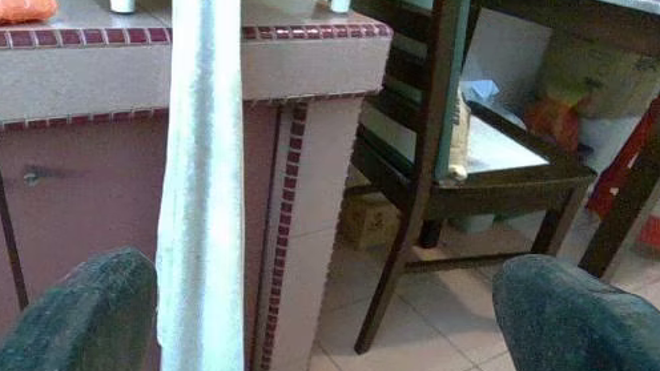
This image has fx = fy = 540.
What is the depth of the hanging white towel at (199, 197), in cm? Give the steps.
Actual size ≈ 8.6 cm
Endpoints: (162, 197), (243, 199)
Size in the image = √((243 − 162)² + (199 − 197)²) = 81 px
Depth = focal length × actual size ÷ size in the image = 540 × 8.6 ÷ 81 = 57.3 cm
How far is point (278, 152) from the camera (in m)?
0.720
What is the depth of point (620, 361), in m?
0.066
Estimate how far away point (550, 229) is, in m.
1.094
